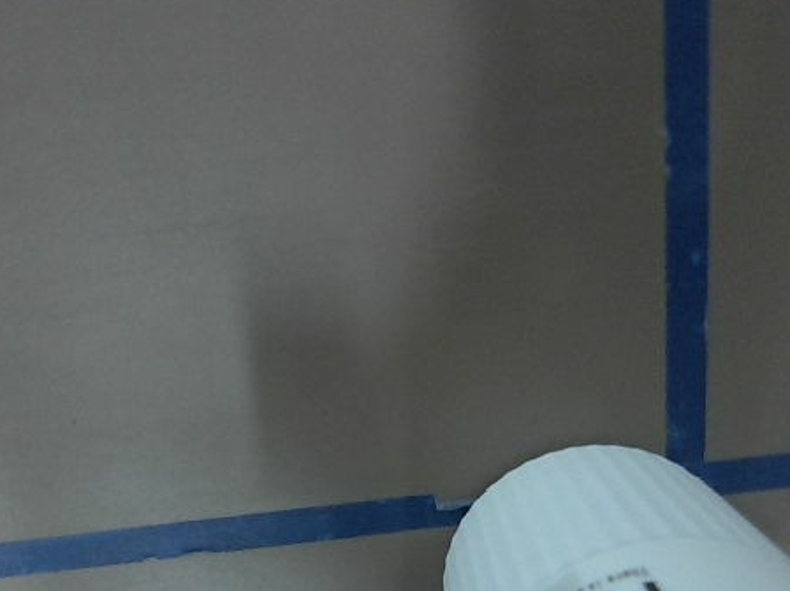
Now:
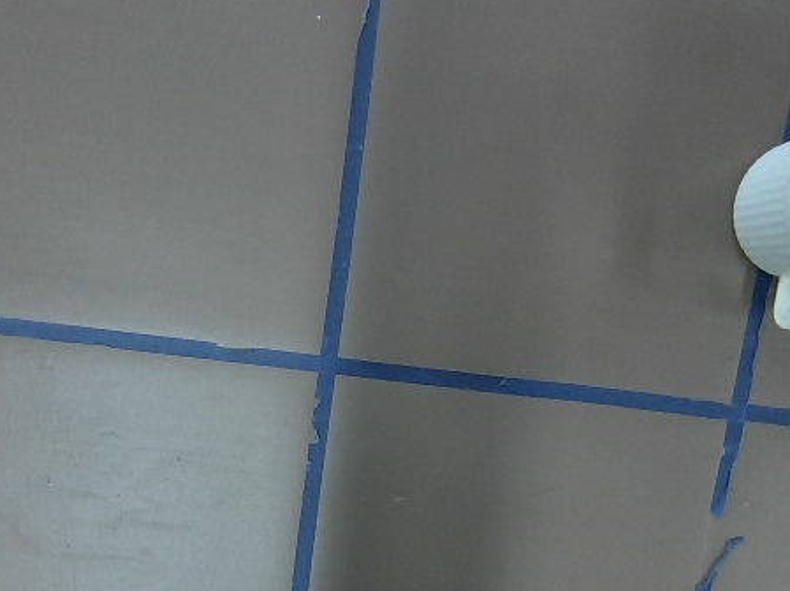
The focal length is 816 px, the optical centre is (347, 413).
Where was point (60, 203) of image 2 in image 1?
[20, 282]
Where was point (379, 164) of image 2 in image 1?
out of view
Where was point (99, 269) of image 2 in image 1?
[147, 404]
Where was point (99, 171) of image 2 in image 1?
[83, 187]
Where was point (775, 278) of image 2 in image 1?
out of view
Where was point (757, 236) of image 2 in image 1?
out of view
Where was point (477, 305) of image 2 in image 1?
out of view
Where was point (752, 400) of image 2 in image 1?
out of view
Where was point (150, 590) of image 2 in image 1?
out of view
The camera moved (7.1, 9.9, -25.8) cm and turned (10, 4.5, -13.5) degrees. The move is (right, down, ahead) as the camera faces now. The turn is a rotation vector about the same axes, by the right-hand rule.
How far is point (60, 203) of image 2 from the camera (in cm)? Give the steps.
In image 1: (20, 282)
Lens distortion: small
With the camera's turn undone = (20, 282) rotated by (-10, -4.5, 13.5) degrees = (-25, 341)
Parallax in y = 341 − 203 = 138 px
Pixels from centre = 341 − 413 = -72 px
Depth = (focal length × move down − pixels from centre × move ahead) / parallax = (816 × 9.9 − (-72) × (-25.8)) / 138 = (8078.4 − 1857.6) / 138 = 6220.8 / 138 = 45.1 cm
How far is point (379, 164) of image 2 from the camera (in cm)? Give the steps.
In image 1: out of view, so can't triangulate
Estimated depth ≈ 45.0 cm
